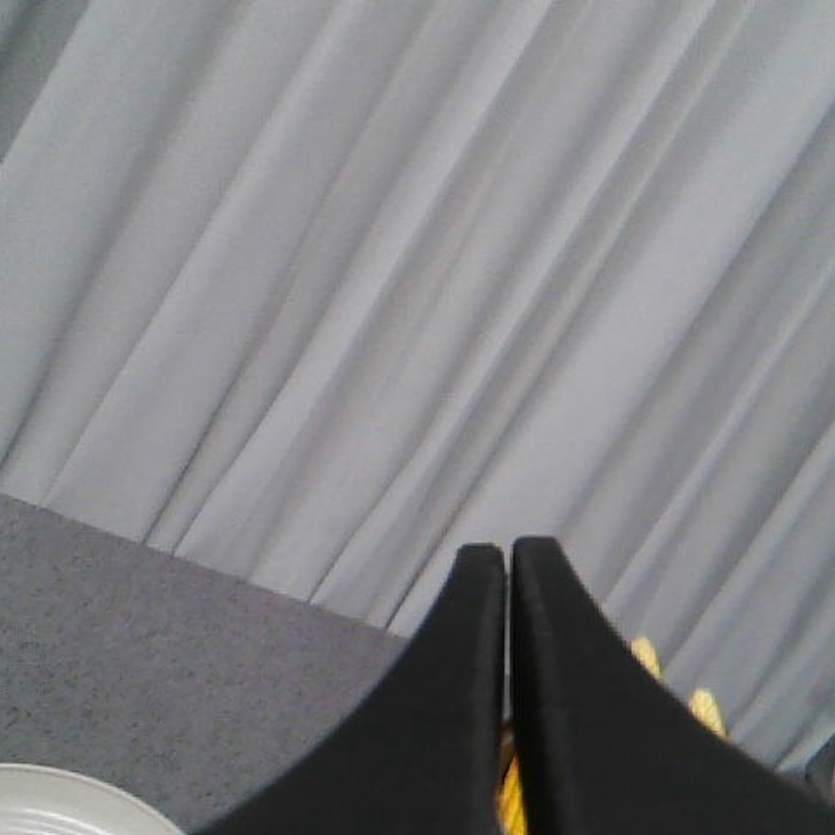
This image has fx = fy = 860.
Compute the x-y correction (tool frame, no approach) needed to point the gripper at the small plate. A rough figure will do. Needs 24 centimetres to the left and 28 centimetres down to point at the small plate.
Distance from the jaw tips to the small plate along the approach axis? A rough figure will do. 23 centimetres from the fingertips.
